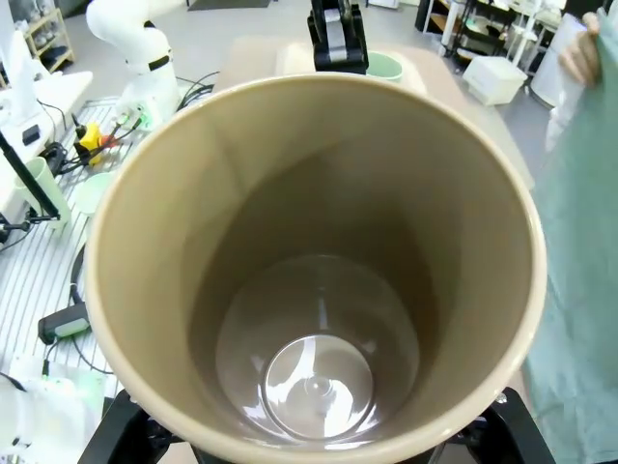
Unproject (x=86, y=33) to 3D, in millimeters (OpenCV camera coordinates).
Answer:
(-2576, -2344, 2870)

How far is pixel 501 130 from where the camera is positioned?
2088 mm

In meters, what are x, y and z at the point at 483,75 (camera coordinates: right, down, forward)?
(1.221, -1.180, 2.124)

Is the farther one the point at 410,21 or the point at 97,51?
the point at 410,21

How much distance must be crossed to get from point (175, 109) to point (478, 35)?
247.2 centimetres

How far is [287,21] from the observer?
2837mm

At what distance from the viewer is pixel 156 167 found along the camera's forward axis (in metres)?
0.092

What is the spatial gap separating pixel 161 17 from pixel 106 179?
3384mm

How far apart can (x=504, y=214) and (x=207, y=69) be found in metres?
2.663

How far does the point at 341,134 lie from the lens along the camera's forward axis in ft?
0.376

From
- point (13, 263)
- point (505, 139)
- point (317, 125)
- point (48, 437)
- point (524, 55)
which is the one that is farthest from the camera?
point (524, 55)

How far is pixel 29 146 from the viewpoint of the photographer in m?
0.709

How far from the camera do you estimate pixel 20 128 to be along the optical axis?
74.0 centimetres

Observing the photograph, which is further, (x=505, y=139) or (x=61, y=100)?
(x=505, y=139)

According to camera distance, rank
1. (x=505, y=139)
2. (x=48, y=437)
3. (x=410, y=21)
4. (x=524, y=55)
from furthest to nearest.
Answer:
(x=410, y=21), (x=524, y=55), (x=505, y=139), (x=48, y=437)

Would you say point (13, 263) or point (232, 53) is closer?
point (13, 263)

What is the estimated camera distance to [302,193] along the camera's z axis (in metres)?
0.131

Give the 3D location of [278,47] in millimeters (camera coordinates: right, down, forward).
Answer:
(-93, -509, 831)

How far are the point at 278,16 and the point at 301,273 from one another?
3.524 m

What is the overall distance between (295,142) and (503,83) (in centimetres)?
259.9

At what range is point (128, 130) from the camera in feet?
2.499

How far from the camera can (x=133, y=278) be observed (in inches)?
3.38

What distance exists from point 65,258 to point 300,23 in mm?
3015
